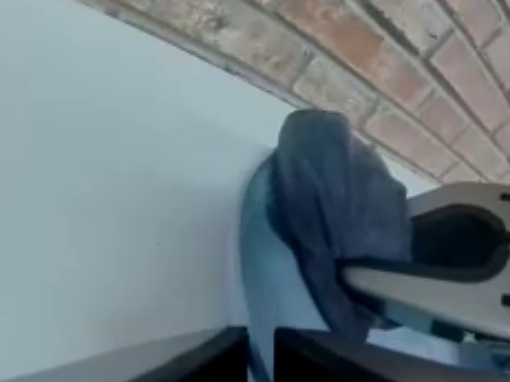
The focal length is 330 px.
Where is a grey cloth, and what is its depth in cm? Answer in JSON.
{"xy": [336, 199], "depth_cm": 17.9}
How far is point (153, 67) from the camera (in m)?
0.26
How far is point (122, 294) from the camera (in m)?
0.15
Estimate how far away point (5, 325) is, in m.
0.11
